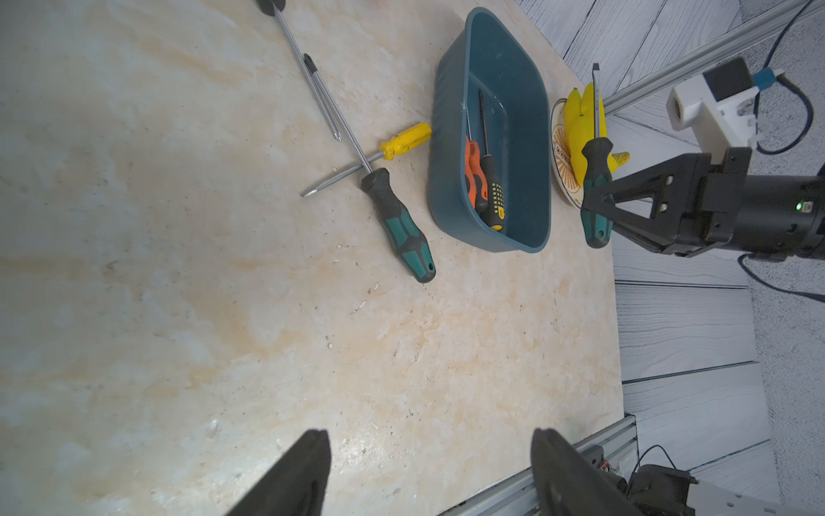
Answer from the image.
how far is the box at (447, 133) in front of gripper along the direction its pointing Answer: 26.2 centimeters
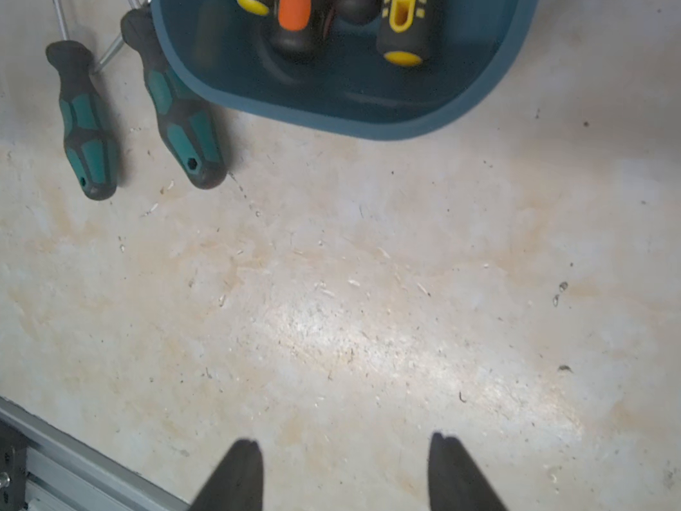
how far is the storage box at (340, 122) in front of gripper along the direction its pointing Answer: 9.8 centimeters
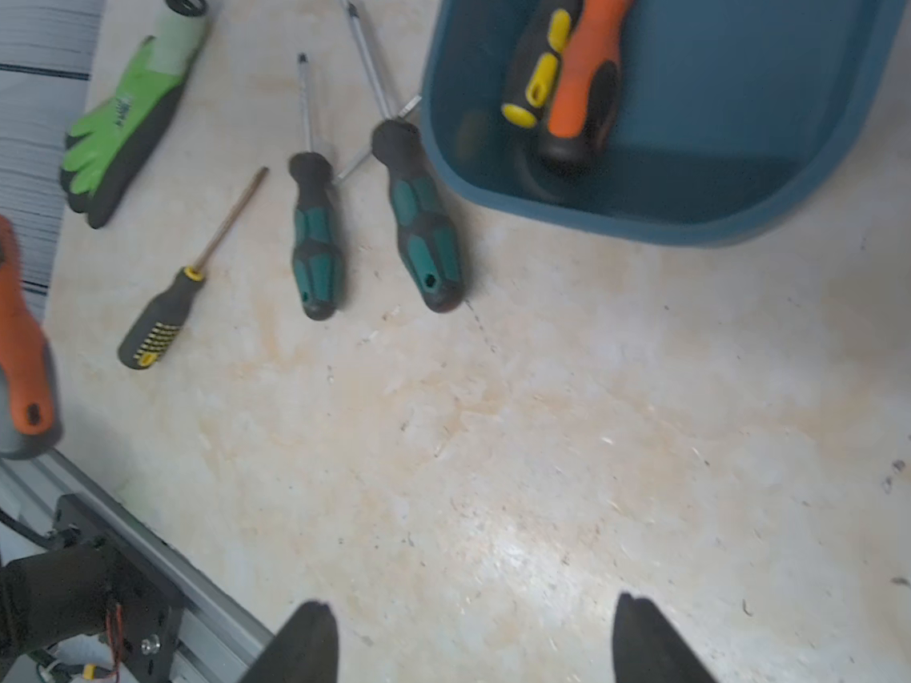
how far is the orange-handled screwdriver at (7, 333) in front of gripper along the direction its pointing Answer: 9.8 centimeters
